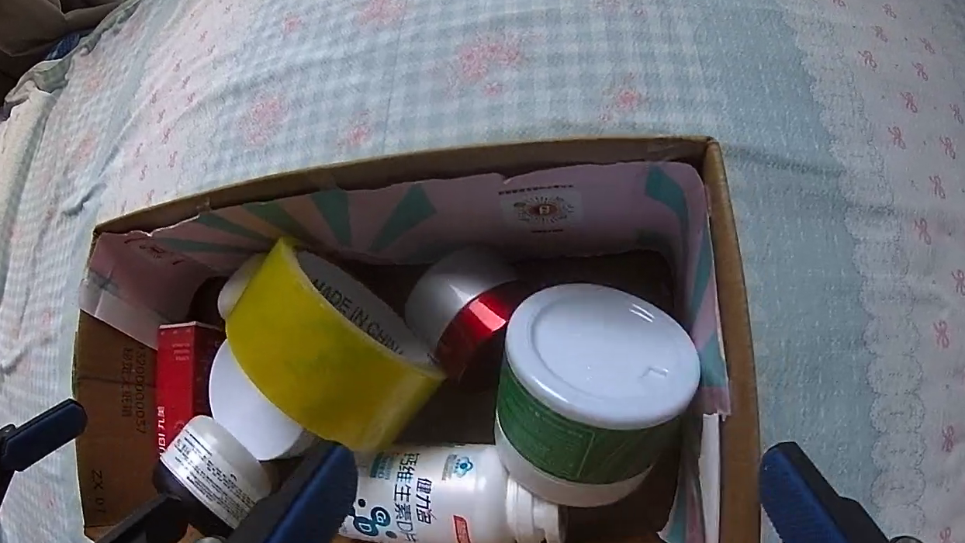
**Question:** Which arrow key, left or right, moves a cursor on this image from the yellow tape roll toward the white-lidded jar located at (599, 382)?
**Answer:** Right.

**Question:** If the white-lidded jar's image x-coordinate (increasing rightward) were mistakenly reported using the yellow tape roll's, would the value be too large or too small?
**Answer:** Too small.

